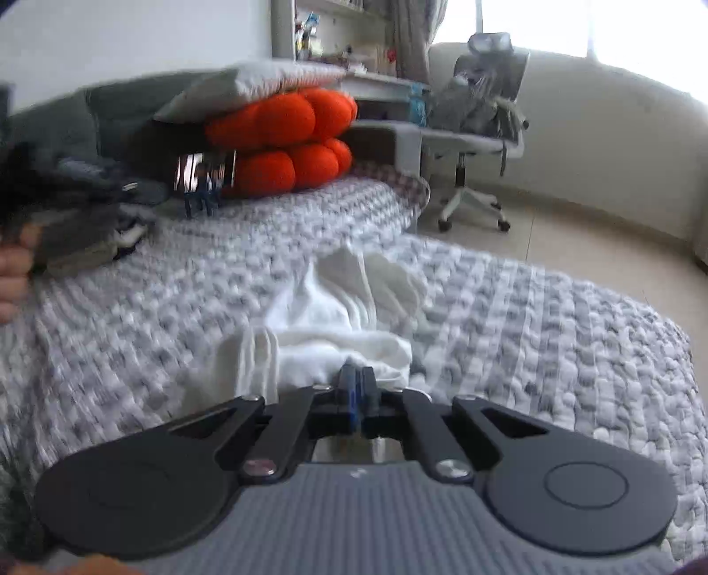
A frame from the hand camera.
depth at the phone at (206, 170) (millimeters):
583
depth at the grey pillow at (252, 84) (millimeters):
555
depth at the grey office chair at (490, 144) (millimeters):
1274
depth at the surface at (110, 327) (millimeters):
264
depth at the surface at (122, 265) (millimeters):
448
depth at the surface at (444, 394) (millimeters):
204
